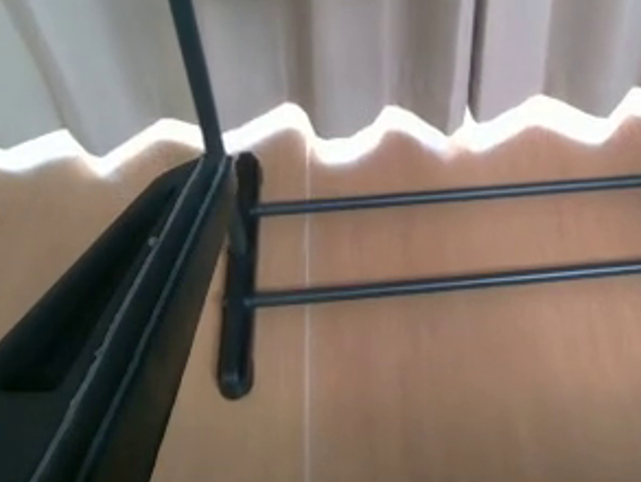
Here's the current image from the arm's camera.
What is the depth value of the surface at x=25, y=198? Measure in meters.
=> 1.177 meters.
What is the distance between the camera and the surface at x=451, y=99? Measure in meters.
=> 1.072 meters.
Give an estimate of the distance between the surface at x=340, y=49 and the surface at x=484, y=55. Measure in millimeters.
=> 213 millimeters.
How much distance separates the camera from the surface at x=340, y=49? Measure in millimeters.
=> 1014 millimeters.
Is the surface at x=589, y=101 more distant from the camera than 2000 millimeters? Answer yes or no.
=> No.
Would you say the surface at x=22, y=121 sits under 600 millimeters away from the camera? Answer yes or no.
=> No.
